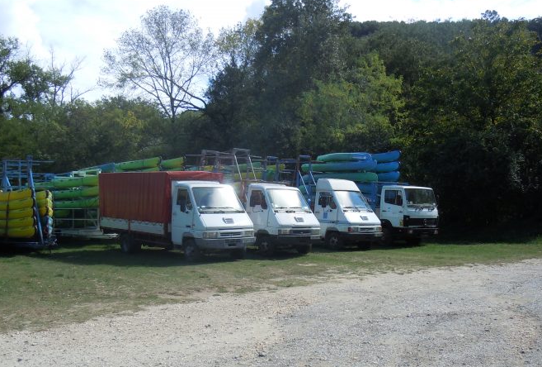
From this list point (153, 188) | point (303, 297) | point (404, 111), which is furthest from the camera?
point (404, 111)

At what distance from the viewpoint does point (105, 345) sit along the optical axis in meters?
7.89

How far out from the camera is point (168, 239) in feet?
60.3

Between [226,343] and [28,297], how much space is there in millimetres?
5530

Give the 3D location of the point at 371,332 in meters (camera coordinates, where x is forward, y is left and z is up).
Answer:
(8.33, -1.47, -2.17)

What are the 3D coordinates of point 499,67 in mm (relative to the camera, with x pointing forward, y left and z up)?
(28326, -11232, 5693)

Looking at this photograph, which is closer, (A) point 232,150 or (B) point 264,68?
(A) point 232,150

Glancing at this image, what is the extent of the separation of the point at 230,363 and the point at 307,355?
99 centimetres

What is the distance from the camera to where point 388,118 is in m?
40.1

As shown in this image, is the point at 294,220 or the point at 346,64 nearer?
the point at 294,220

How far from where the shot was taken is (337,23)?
138 ft

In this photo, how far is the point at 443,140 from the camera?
29014mm

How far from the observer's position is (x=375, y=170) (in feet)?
83.1

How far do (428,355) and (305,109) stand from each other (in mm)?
31857

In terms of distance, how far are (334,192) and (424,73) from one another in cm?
1327

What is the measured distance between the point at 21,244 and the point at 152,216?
4958mm

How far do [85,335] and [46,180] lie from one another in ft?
68.1

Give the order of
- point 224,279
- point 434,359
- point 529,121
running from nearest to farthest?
point 434,359
point 224,279
point 529,121

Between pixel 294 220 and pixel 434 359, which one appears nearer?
pixel 434 359

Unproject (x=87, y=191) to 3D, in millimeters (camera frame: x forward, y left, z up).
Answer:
(23417, 7493, -321)

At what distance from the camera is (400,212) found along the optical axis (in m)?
23.3

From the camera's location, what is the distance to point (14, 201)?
20.1m

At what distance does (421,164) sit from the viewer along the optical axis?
2977 centimetres
